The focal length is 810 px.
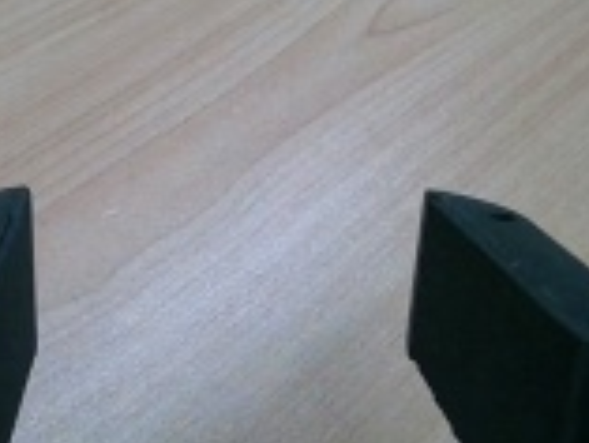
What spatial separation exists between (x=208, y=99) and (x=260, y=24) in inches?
1.22

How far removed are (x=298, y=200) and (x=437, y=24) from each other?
70 millimetres

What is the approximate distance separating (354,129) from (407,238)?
31 millimetres

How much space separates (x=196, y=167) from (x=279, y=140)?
2.0 cm

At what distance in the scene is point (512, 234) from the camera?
0.09 meters

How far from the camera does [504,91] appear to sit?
19.7cm

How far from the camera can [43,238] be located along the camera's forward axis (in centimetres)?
15.5

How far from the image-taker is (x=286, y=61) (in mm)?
196

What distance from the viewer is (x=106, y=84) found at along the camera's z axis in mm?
184

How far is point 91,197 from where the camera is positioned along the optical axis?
163 millimetres

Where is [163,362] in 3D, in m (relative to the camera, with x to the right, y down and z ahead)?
(-0.023, 0.025, 0.142)

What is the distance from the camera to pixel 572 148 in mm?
188

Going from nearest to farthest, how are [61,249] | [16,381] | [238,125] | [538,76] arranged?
[16,381] → [61,249] → [238,125] → [538,76]

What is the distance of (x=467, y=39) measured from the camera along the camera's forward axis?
0.21m

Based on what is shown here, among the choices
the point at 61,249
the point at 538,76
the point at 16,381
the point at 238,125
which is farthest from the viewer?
the point at 538,76

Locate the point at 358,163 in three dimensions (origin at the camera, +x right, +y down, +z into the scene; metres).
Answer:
(0.013, -0.012, 0.178)

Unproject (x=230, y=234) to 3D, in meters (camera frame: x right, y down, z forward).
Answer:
(-0.013, 0.003, 0.161)

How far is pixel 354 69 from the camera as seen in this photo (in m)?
0.20

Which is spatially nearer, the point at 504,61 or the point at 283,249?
the point at 283,249

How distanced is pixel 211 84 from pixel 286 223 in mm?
44

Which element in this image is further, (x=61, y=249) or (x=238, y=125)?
(x=238, y=125)
